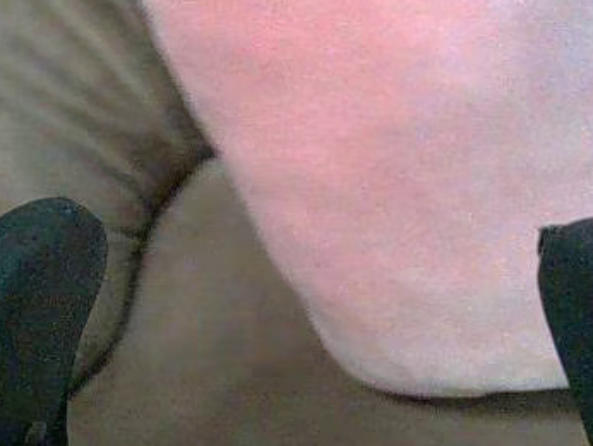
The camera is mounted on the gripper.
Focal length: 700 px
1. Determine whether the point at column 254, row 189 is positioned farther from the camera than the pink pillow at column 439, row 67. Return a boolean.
true
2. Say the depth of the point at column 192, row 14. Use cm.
32.6
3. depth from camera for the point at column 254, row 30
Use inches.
12.4
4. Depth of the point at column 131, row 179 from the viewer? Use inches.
25.6
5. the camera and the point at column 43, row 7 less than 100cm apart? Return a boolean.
true
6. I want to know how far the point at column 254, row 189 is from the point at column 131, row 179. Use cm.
30.3
